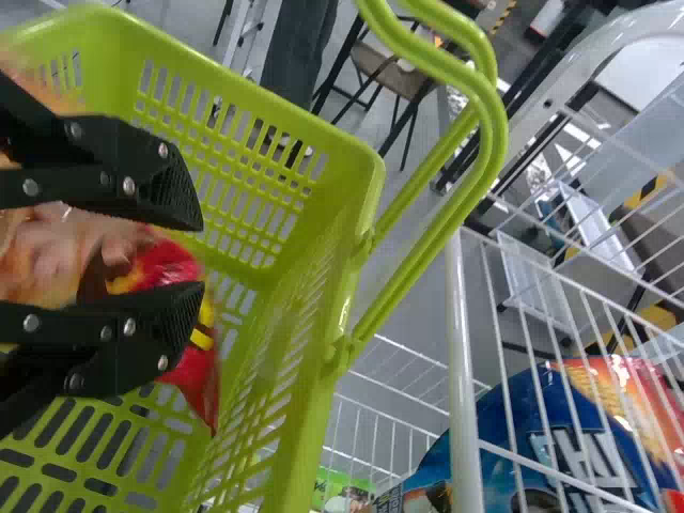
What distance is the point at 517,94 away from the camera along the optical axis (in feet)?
6.791

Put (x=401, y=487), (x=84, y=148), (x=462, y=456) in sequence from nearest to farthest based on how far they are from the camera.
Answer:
(x=84, y=148) < (x=462, y=456) < (x=401, y=487)

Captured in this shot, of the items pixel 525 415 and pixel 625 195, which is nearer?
pixel 525 415

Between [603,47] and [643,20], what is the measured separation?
20 millimetres

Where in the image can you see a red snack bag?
[190, 379]

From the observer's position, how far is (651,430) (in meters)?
0.284

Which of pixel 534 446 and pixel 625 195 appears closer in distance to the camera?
pixel 534 446

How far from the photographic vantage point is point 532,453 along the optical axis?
0.291 m

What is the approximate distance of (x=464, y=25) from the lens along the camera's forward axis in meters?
0.108

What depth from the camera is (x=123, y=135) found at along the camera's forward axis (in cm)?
12.4

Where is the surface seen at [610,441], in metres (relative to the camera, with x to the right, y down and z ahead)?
(0.169, 0.121, 0.267)

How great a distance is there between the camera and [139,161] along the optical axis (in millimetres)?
130

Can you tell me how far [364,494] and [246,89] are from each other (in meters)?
0.586

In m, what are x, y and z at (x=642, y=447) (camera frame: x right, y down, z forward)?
(0.194, 0.127, 0.273)

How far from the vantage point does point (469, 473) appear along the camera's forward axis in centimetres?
16.8

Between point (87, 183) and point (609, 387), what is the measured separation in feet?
1.126

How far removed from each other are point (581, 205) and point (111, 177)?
221.2 centimetres

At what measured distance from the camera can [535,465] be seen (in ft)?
0.612
